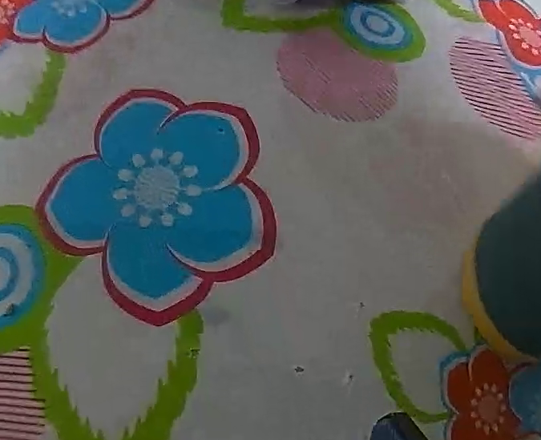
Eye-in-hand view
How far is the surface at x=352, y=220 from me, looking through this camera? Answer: Approximately 7.0 in
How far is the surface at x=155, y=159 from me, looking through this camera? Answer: Approximately 7.1 in
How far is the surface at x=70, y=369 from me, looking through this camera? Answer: Approximately 5.6 in
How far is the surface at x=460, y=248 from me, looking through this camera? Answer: Approximately 7.0 in
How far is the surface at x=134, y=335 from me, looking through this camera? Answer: Approximately 5.9 in
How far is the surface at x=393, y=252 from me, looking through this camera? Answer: Approximately 6.9 in
